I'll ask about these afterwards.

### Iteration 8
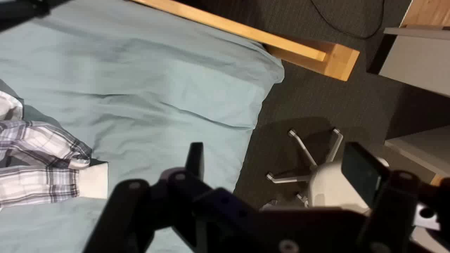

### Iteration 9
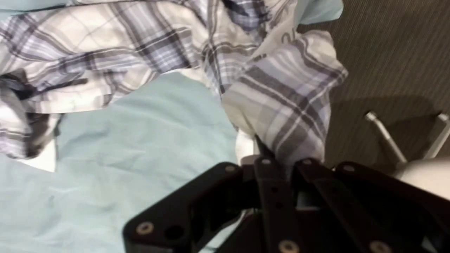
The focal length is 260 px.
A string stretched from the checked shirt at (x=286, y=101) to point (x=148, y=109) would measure 1.1 feet.
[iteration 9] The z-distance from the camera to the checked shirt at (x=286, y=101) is 0.5 feet.
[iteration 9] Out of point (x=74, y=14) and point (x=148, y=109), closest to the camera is point (x=74, y=14).
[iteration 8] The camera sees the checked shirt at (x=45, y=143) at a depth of 1.9 feet.
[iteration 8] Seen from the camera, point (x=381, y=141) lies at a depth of 6.8 feet.
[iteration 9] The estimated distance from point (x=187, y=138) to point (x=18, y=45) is 1.0 feet.
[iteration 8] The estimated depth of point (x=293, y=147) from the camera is 6.0 feet.
